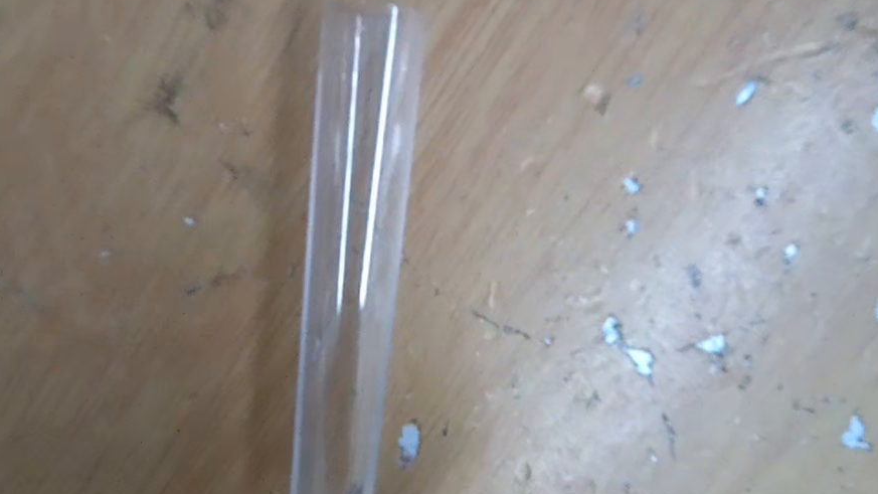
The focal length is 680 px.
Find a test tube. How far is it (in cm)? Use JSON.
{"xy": [373, 38], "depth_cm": 10.4}
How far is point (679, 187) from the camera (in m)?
0.114
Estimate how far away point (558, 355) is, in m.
0.120
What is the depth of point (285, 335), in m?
0.115
